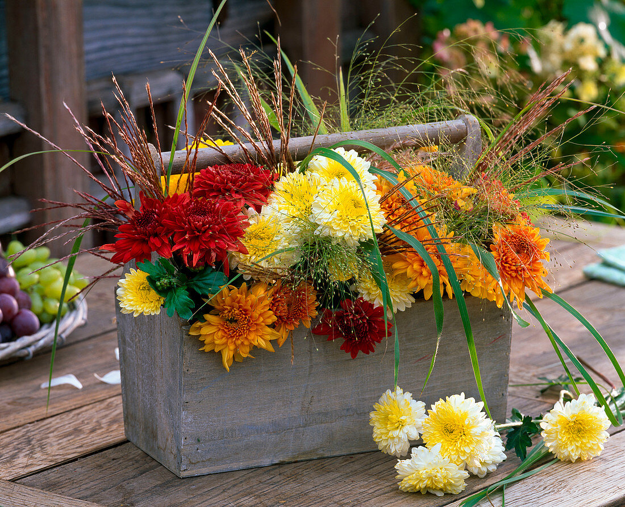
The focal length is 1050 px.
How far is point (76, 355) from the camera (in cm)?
132.9
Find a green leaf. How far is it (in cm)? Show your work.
Location: (302, 93)
Edges: (265, 30), (325, 133)
Size in pixels = sqrt((325 - 265)**2 + (133 - 30)**2) = 119 px
Actual size ~ 12.9 cm
Depth = focal length * actual size / size in pixels = 1050 * 12.9 / 119 = 113.8 cm
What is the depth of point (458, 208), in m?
1.030
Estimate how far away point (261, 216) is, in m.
0.995
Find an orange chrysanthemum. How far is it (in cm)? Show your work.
Location: (237, 323)
Edges: (205, 351), (269, 296)
Size in pixels = sqrt((269 - 205)**2 + (351 - 296)**2) = 84 px
Actual size ~ 7.8 cm
Depth = focal length * actual size / size in pixels = 1050 * 7.8 / 84 = 97.5 cm
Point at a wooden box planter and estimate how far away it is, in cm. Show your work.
Location: (307, 386)
Edges: (126, 433), (498, 308)
Size in pixels = sqrt((498 - 126)**2 + (433 - 308)**2) = 392 px
Actual size ~ 39.2 cm
Depth = focal length * actual size / size in pixels = 1050 * 39.2 / 392 = 105.0 cm
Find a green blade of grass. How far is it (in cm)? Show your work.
Location: (576, 366)
Edges: (526, 300), (620, 423)
Size in pixels = sqrt((620 - 526)**2 + (423 - 300)**2) = 155 px
Actual size ~ 15.0 cm
Depth = focal length * actual size / size in pixels = 1050 * 15.0 / 155 = 101.6 cm
